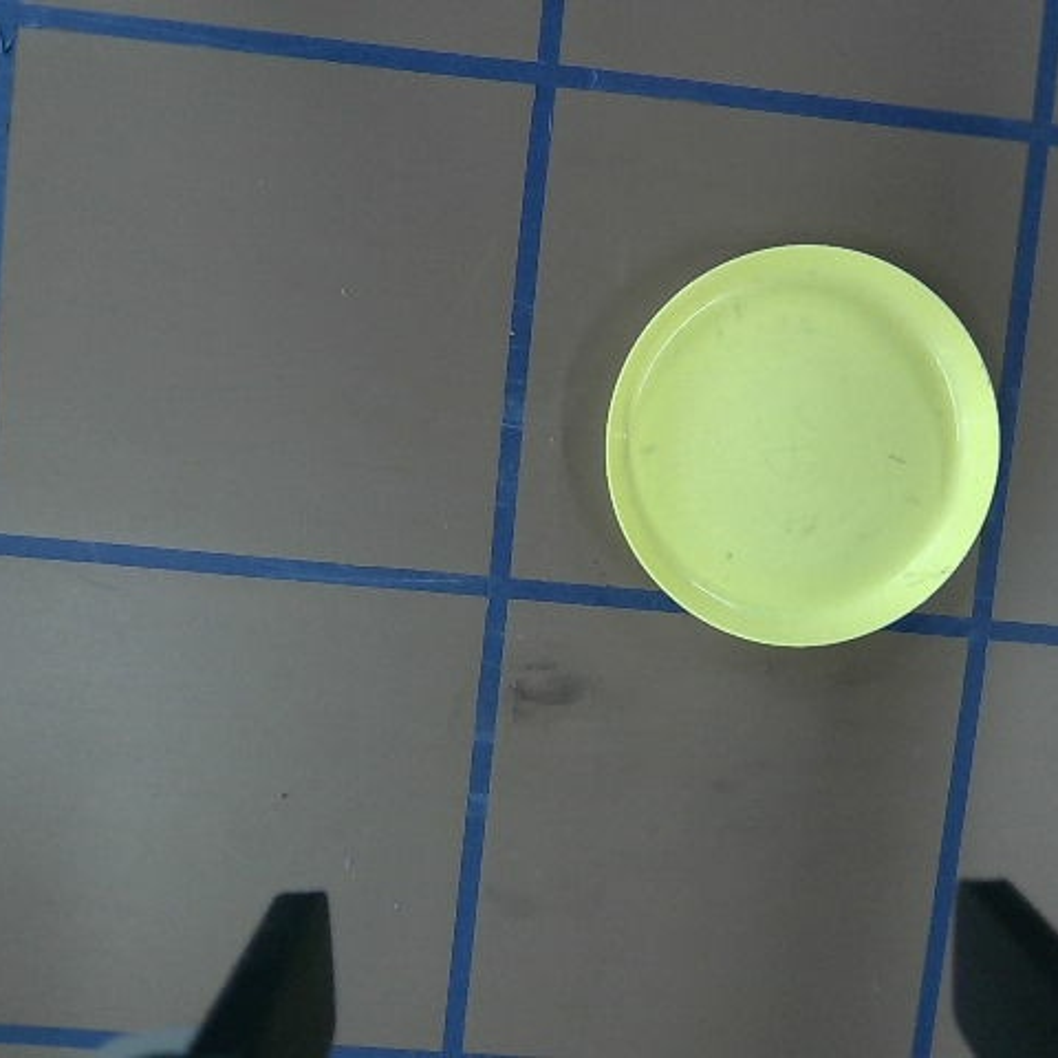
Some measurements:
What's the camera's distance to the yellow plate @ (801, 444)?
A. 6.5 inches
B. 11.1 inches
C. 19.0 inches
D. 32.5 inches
C
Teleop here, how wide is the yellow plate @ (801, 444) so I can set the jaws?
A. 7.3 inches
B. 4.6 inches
A
